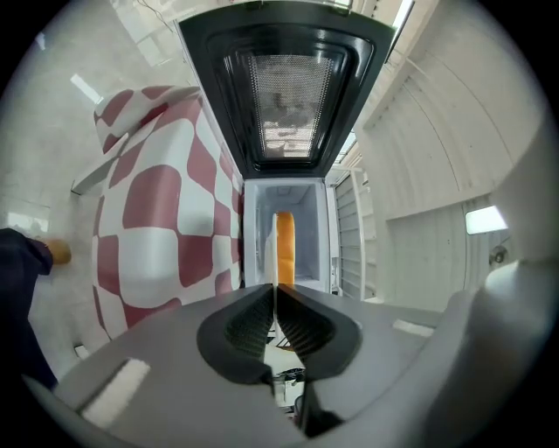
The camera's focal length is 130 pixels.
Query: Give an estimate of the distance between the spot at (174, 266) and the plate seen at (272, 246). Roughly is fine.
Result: ~109 mm
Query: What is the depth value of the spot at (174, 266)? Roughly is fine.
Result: 117 mm or so.
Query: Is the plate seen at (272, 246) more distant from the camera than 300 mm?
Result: nope
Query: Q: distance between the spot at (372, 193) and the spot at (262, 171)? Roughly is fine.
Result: Approximately 2513 mm.
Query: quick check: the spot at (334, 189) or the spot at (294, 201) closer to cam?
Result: The spot at (294, 201) sits closer.
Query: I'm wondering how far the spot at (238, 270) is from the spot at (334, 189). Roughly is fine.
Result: Straight line: 2114 mm.
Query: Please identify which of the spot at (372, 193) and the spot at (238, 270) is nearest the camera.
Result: Closer: the spot at (238, 270)
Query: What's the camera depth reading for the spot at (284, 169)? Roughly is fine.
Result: Close to 334 mm.
